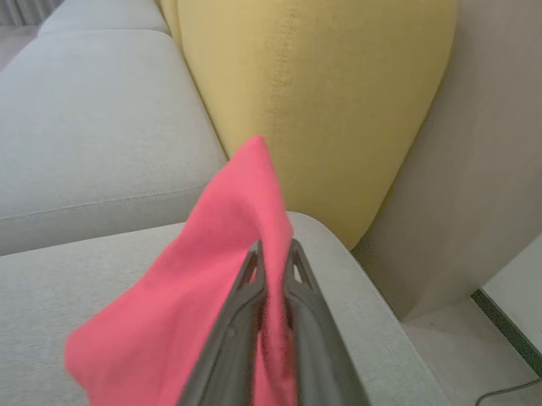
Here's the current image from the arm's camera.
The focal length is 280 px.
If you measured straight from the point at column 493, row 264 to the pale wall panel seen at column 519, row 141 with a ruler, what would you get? 34.3 cm
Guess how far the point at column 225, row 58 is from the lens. 53.7 cm
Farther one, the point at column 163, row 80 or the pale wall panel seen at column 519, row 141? The point at column 163, row 80
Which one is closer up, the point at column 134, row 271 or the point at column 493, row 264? The point at column 134, row 271
